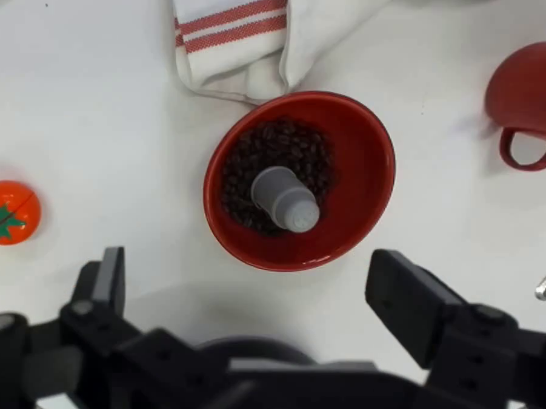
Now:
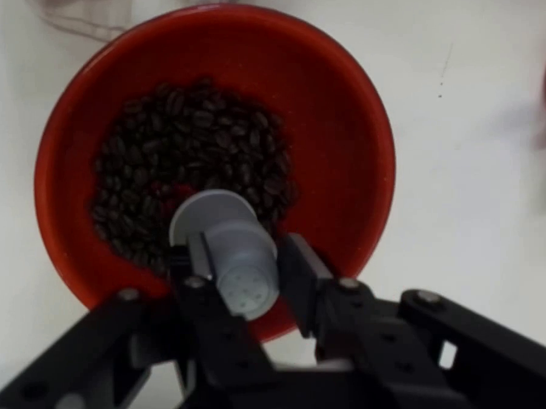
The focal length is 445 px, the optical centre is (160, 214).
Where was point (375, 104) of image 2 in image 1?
[384, 135]
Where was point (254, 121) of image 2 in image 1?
[313, 138]
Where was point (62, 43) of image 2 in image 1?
[201, 102]
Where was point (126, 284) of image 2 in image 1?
[242, 237]
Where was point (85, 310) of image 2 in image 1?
[208, 254]
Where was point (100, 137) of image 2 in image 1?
[226, 155]
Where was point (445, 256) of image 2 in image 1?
[427, 207]
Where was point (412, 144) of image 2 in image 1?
[406, 142]
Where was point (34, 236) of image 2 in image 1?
[179, 212]
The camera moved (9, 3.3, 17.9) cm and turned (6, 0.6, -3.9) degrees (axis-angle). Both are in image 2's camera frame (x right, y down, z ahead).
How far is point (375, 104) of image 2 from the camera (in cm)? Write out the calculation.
Match in image 1: (384, 135)
Lens distortion: small
Corrected for the turn = (384, 135) rotated by (-6, -0.6, 3.9) degrees = (379, 198)
Shift in y = 198 - 104 = 94 px
Pixels from centre = 198 - 214 = -16 px
Depth = (focal length × move down - pixels from centre × move ahead) / shift = (445 × 3.3 - (-16) × 17.9) / 94 = (1468.5 - (-286.4)) / 94 = 1754.9 / 94 = 18.7 cm
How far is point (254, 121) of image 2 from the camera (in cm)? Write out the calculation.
Match in image 1: (313, 138)
Lens distortion: small
Corrected for the turn = (313, 138) rotated by (-6, -0.6, 3.9) degrees = (309, 196)
Shift in y = 196 - 121 = 75 px
Pixels from centre = 196 - 214 = -18 px
Depth = (focal length × move down - pixels from centre × move ahead) / shift = (445 × 3.3 - (-18) × 17.9) / 75 = (1468.5 - (-322.2)) / 75 = 1790.7 / 75 = 23.9 cm
